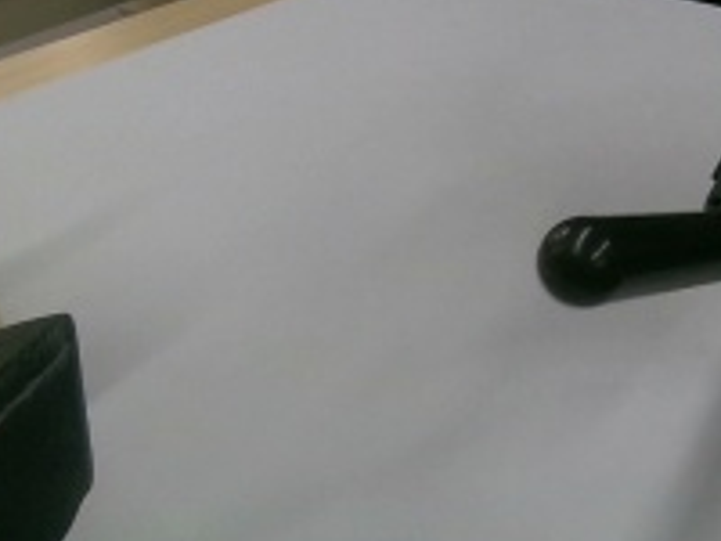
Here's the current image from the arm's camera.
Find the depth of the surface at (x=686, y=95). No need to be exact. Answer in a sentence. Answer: The depth is 44cm.
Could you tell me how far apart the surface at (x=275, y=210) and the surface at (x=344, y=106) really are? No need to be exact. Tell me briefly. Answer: About 11cm apart.
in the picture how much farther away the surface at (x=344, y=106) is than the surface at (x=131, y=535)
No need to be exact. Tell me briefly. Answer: 21cm farther.
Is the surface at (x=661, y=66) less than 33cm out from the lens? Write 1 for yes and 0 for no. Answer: 0
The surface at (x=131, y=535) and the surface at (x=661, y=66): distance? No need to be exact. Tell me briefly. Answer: Around 40cm.
